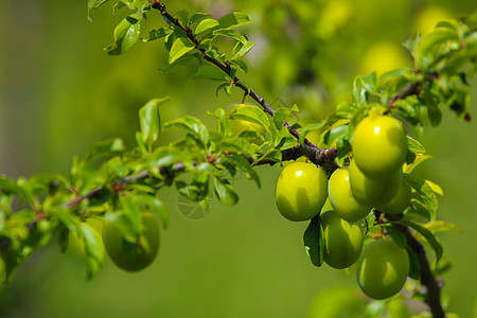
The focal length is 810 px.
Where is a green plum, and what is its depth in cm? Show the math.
Location: (380, 146)
Edge pixels: (377, 178), (381, 116)
Apparent size = √((381 − 377)² + (178 − 116)²) = 62 px
Physical size ≈ 3.8 cm
Distance from the camera = focal length × physical size ÷ apparent size = 810 × 3.8 ÷ 62 = 49.6 cm
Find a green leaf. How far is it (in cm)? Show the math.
Location: (92, 250)
Edge pixels: (88, 225), (95, 275)
Apparent size = √((95 − 88)² + (275 − 225)²) = 50 px
Physical size ≈ 3.2 cm
Distance from the camera = focal length × physical size ÷ apparent size = 810 × 3.2 ÷ 50 = 51.8 cm
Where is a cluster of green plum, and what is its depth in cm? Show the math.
Location: (356, 204)
Edge pixels: (360, 121), (367, 295)
Apparent size = √((367 − 360)² + (295 − 121)²) = 174 px
Physical size ≈ 11.7 cm
Distance from the camera = focal length × physical size ÷ apparent size = 810 × 11.7 ÷ 174 = 54.5 cm
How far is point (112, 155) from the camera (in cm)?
54.9
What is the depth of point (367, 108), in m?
0.515
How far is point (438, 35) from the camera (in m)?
0.488
